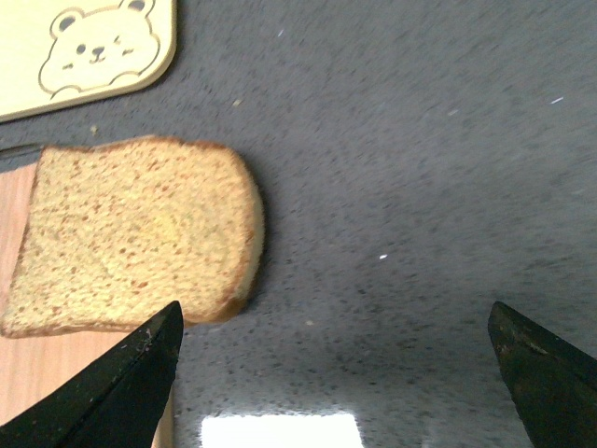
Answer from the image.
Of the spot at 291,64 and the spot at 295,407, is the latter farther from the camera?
no
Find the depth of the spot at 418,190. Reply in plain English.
0.213m, roughly.
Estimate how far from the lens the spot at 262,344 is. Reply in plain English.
About 0.204m.
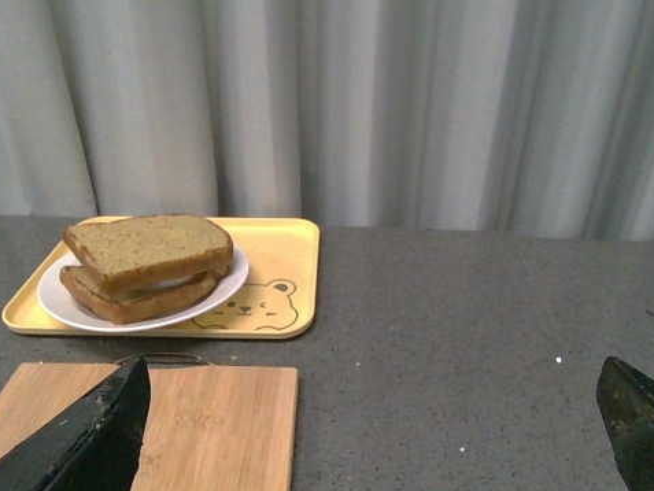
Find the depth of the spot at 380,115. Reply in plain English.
0.658m, roughly.
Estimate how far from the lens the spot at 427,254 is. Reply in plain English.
About 0.672m.
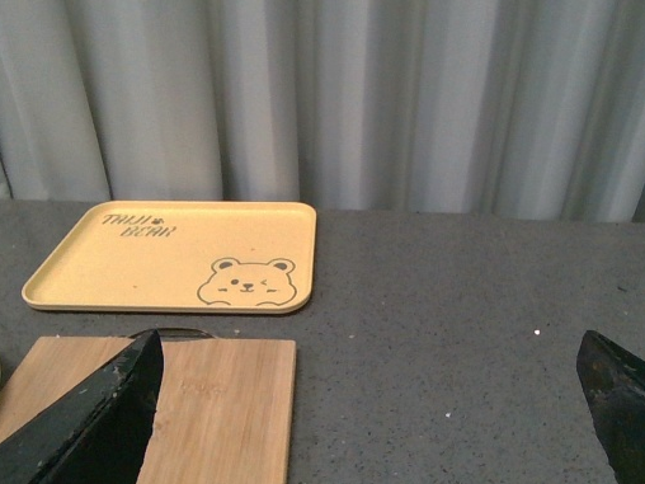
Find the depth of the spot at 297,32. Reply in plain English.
0.634m, roughly.
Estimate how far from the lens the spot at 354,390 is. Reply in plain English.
About 0.437m.
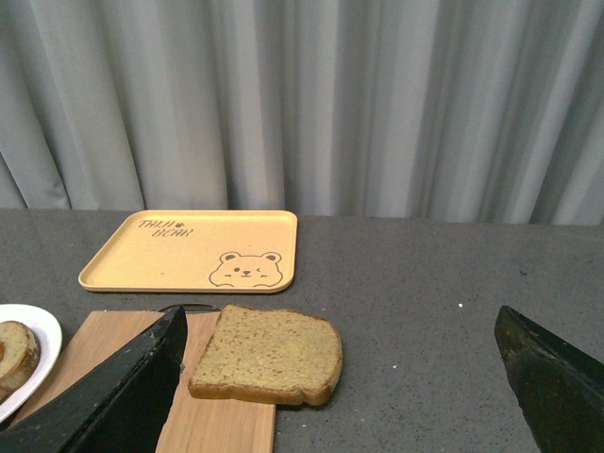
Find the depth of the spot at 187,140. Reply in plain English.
0.648m, roughly.
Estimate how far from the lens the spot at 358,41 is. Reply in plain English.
About 0.599m.
